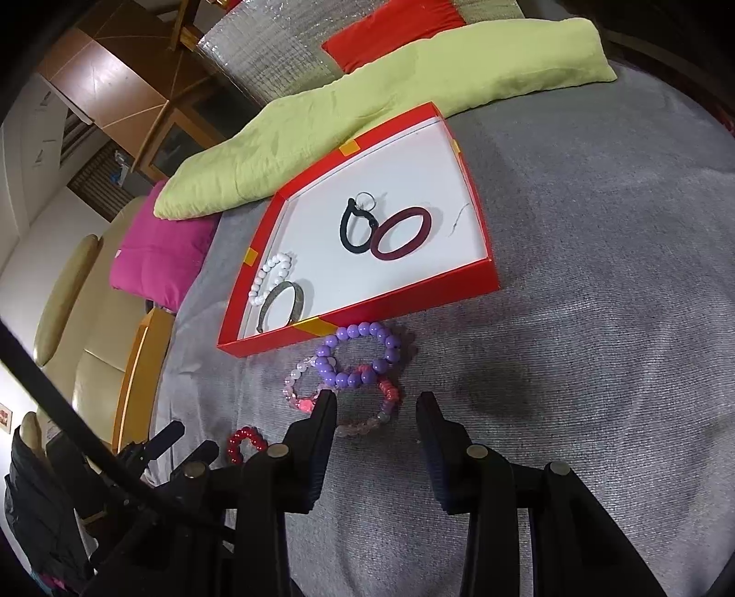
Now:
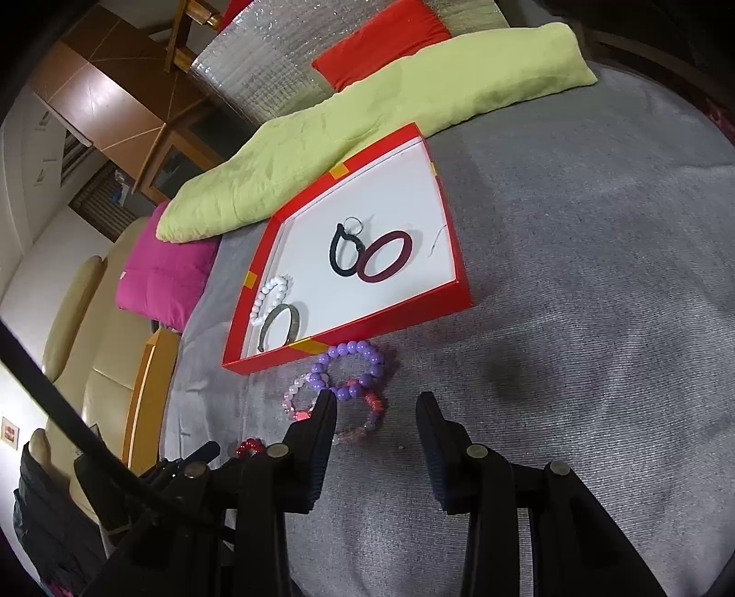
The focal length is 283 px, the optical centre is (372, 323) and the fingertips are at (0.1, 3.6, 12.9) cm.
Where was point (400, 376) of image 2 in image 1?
[418, 362]
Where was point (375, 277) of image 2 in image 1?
[390, 254]
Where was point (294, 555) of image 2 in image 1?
[292, 556]
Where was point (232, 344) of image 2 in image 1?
[229, 324]
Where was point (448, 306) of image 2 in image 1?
[474, 288]
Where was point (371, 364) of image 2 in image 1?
[385, 348]
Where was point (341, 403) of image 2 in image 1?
[349, 390]
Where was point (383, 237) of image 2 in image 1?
[399, 213]
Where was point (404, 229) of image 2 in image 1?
[423, 206]
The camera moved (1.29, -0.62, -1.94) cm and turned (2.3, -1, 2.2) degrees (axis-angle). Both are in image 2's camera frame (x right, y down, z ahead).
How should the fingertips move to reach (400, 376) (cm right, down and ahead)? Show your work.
Match in image 1: (418, 362)
Lens distortion: small
With the camera's turn undone = (418, 362) rotated by (-2.3, 1, -2.2) degrees = (425, 372)
Parallax in x = 425 - 400 = 25 px
Pixels from centre = 425 - 372 = 53 px
Depth = (focal length * move right - pixels from centre * move ahead) / parallax = (283 * 1.29 - 53 * (-1.94)) / 25 = (365.07 - (-102.82)) / 25 = 467.89 / 25 = 18.7 cm
Right of the camera = (x - centre x) * depth / focal length = (400 - 372) * 18.7 / 283 = 1.9 cm
Down from the camera = (y - centre y) * depth / focal length = (376 - 323) * 18.7 / 283 = 3.5 cm
From the fingertips = (right, down, depth) - fingertips = (1.9, 3.5, 18.7) - (0.1, 3.6, 12.9) = (1.8, -0.1, 5.8) cm
Between the fingers? no
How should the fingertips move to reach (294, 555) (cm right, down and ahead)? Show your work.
Match in image 1: (292, 556)
Lens distortion: too large to triangulate
Depth ≈ 16.1 cm
Right of the camera ≈ -6.2 cm
Down from the camera ≈ 18.4 cm
From the fingertips = (right, down, depth) - fingertips = (-6.2, 18.4, 16.1) - (0.1, 3.6, 12.9) = (-6.3, 14.8, 3.2) cm
Between the fingers? no
